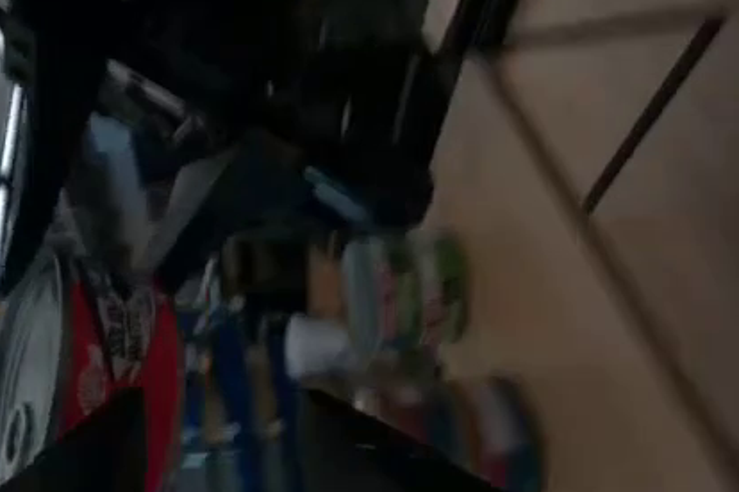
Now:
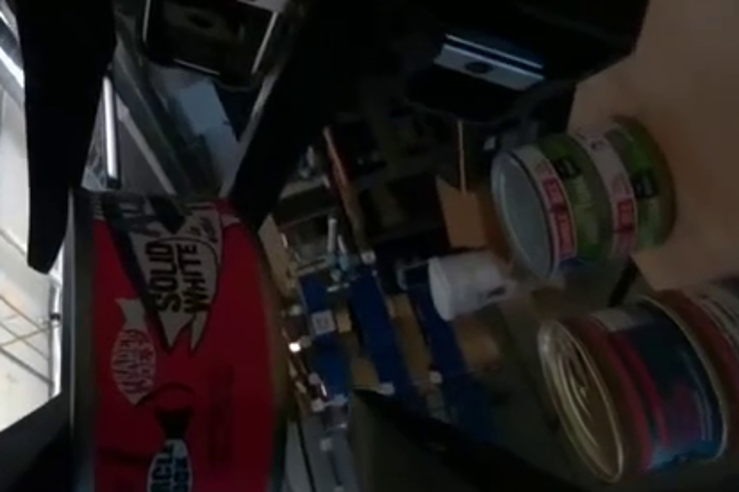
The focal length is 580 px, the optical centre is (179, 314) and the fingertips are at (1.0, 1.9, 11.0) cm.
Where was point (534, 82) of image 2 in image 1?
[366, 219]
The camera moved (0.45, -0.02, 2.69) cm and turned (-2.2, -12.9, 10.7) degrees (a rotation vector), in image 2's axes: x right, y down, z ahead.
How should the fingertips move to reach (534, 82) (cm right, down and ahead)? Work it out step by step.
In image 1: (366, 219)
Lens distortion: too large to triangulate
Estimated depth ≈ 13.4 cm
Right of the camera = (x - centre x) · depth / focal length = (534 - 179) · 13.4 / 580 = 8.2 cm
Down from the camera = (y - centre y) · depth / focal length = (82 - 314) · 13.4 / 580 = -5.4 cm
From the fingertips = (right, down, depth) - fingertips = (8.2, -5.4, 13.4) - (1.0, 1.9, 11.0) = (7.2, -7.3, 2.4) cm
Would the fingertips close on that exact spot? no
